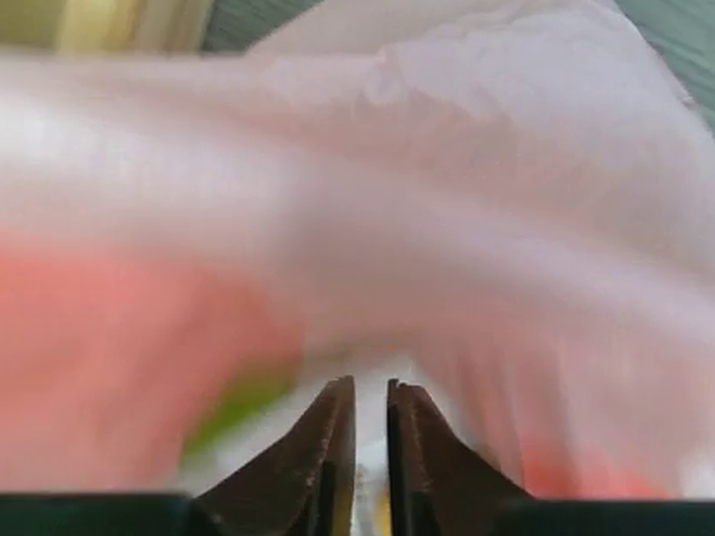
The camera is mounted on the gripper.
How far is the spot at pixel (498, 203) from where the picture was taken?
20.7 centimetres.

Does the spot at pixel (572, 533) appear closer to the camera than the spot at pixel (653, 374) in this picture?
Yes.

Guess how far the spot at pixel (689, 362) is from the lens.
20.6 centimetres.

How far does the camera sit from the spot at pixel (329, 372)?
20.8 centimetres.

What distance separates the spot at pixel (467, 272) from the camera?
20.2 centimetres.

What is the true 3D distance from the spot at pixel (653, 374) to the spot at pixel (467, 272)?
6.9 centimetres.

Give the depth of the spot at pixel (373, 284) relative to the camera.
20.4 centimetres.

